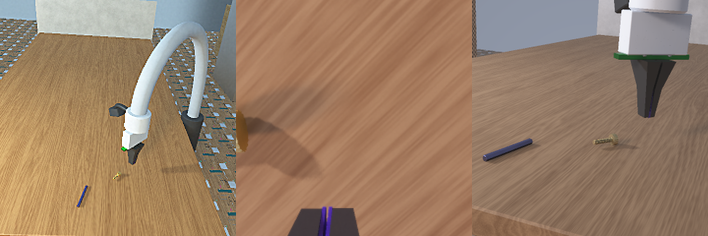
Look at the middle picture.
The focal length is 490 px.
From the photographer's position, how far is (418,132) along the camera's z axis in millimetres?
174

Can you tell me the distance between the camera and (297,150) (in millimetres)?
177

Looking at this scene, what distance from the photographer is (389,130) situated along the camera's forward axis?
17.3 centimetres

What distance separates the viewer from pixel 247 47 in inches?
6.46

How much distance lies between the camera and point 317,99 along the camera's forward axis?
0.558ft

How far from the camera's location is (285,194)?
0.183m

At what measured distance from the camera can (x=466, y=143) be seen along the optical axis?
0.174 metres

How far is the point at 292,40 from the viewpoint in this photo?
6.42 inches

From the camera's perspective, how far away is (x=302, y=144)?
17.6cm
